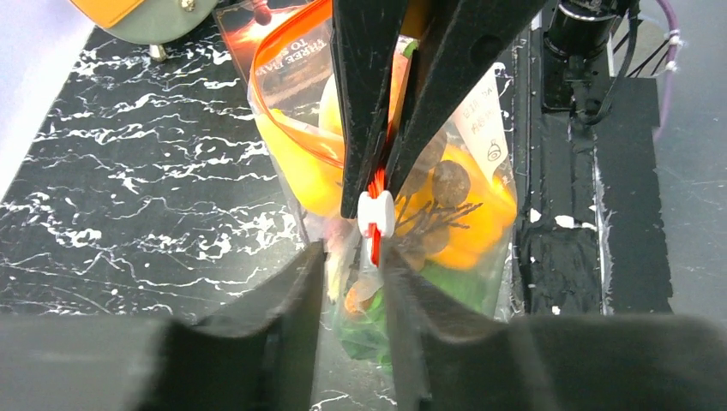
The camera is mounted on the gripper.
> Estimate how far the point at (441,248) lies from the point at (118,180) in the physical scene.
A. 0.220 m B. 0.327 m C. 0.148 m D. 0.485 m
D
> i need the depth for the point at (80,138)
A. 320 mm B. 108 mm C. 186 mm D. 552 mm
D
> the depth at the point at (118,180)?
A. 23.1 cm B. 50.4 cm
B
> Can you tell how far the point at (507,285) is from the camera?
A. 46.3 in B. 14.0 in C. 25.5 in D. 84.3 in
B
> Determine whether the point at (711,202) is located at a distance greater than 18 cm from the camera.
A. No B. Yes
B
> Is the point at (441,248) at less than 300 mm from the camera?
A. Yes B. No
A
